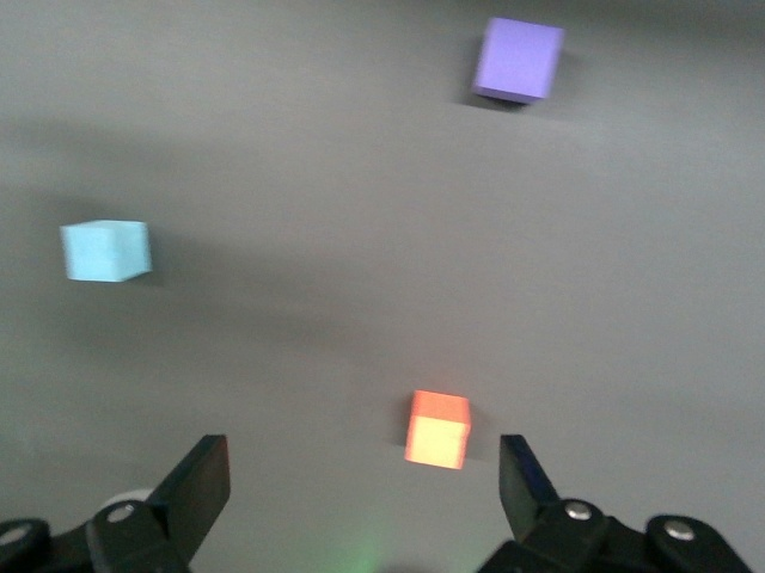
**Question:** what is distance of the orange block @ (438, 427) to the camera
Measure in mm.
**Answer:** roughly 531 mm

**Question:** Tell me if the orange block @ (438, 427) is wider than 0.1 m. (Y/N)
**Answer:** N

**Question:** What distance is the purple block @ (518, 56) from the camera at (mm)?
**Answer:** roughly 420 mm

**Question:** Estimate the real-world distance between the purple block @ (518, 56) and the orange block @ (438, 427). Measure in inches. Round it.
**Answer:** roughly 16 in

